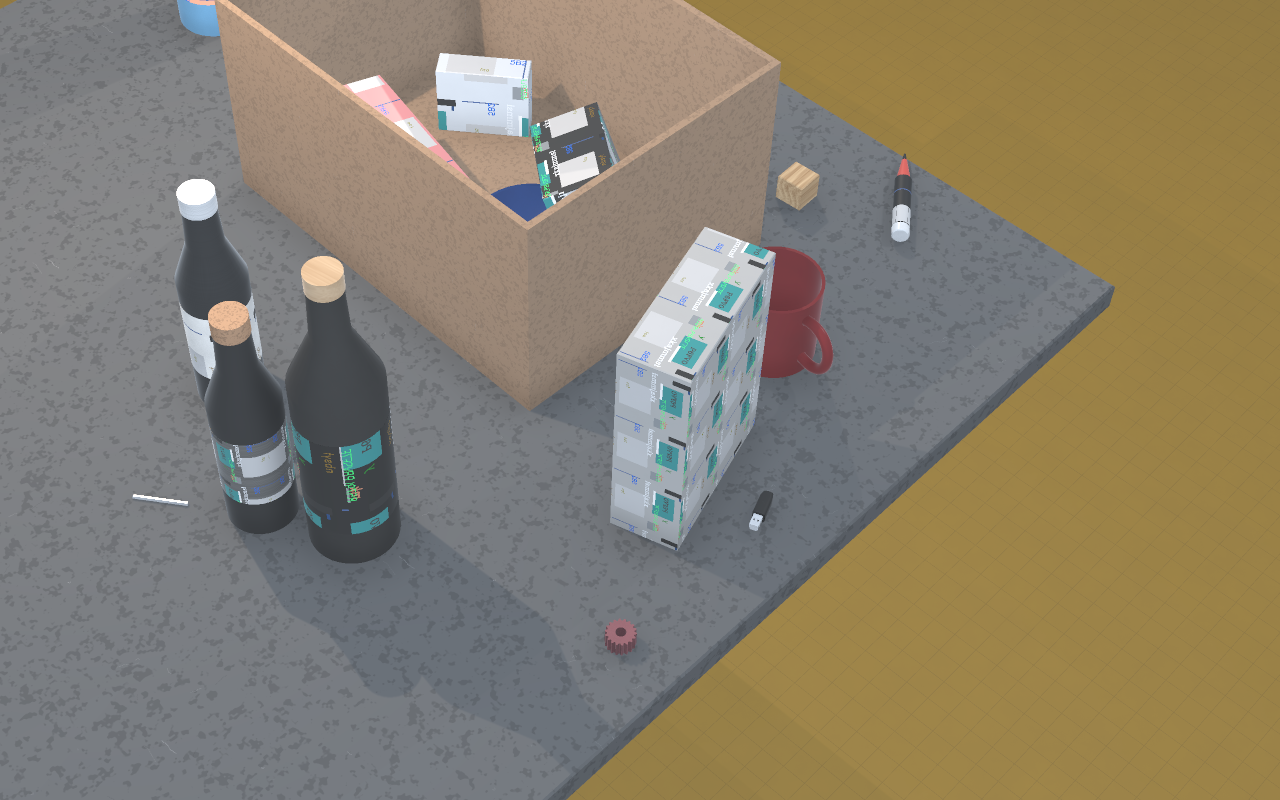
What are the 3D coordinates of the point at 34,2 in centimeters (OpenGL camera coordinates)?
(-63.5, 41.7, -202.5)

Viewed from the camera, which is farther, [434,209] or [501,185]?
[501,185]

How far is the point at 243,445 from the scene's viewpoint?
4.921ft

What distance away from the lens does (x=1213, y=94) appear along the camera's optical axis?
295.3 cm

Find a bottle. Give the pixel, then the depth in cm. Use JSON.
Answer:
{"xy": [248, 428], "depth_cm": 148.6}

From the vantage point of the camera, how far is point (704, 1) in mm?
3058

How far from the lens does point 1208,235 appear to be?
9.022 ft

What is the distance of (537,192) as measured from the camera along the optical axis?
5.974 ft

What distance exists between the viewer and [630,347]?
1.45 metres

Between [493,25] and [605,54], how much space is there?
16.8 centimetres

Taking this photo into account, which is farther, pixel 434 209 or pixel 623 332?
pixel 623 332

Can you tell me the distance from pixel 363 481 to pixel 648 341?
249mm

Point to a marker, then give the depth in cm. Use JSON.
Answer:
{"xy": [902, 203], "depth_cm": 184.7}

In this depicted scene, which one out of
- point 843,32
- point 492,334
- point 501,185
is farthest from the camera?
point 843,32

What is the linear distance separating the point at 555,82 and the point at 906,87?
1142 mm

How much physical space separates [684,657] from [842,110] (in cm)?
153.9

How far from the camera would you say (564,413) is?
66.28 inches

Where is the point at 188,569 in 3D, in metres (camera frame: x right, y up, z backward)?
(-0.365, -0.137, -1.562)

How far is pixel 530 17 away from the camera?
6.197ft
